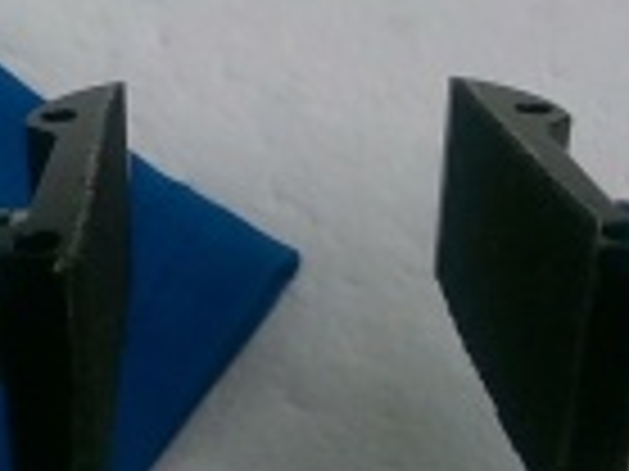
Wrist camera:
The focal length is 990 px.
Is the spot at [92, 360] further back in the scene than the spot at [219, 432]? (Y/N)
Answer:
N
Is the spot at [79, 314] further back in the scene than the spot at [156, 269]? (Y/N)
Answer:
N
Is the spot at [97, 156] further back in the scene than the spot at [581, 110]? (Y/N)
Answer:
N
